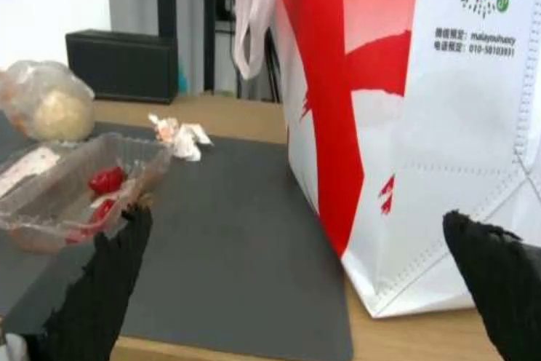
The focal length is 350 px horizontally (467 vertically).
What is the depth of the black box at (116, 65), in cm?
72.2
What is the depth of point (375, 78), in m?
0.250
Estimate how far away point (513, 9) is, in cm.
23.2
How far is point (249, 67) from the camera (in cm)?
33.1
